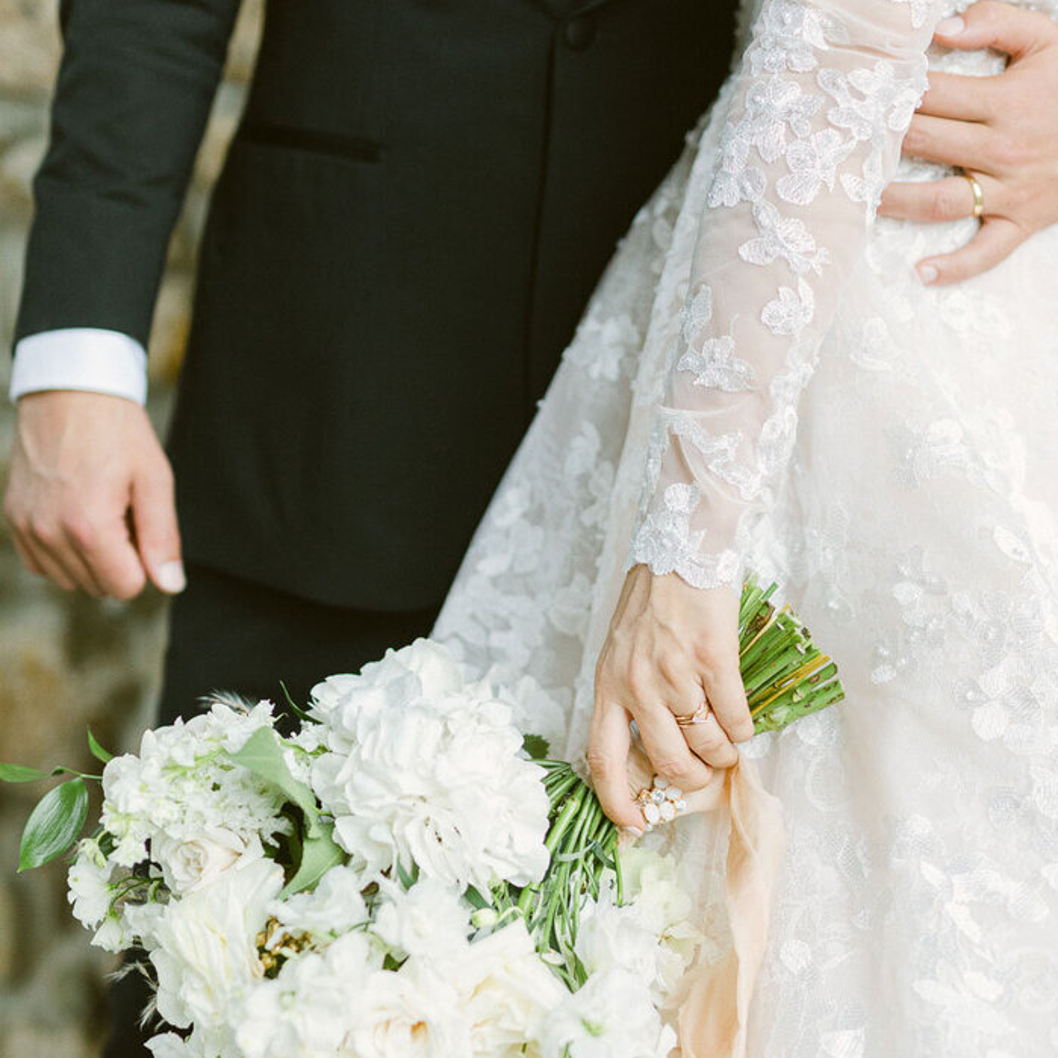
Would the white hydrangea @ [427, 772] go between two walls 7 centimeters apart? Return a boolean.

False

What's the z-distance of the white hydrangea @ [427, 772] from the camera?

99.8 centimeters

